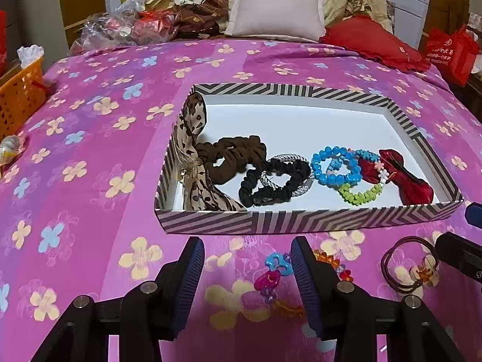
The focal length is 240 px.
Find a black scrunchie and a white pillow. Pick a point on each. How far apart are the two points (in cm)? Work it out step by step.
Black scrunchie: at (268, 195), depth ~ 21.6 cm
White pillow: at (268, 8), depth ~ 75.6 cm
Gap in the image plane ~ 71.1 cm
Depth gap = 75.6 - 21.6 = 54.0 cm
Distance = sqrt(gap in the image plane**2 + depth gap**2) = sqrt(71.1**2 + 54.0**2) = 89.3 cm
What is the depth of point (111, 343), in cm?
12.8
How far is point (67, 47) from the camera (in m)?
0.93
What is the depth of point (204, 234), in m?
0.20
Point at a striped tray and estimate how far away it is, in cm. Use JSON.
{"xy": [340, 219], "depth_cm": 18.6}
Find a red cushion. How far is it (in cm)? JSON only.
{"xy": [359, 34], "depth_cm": 65.1}
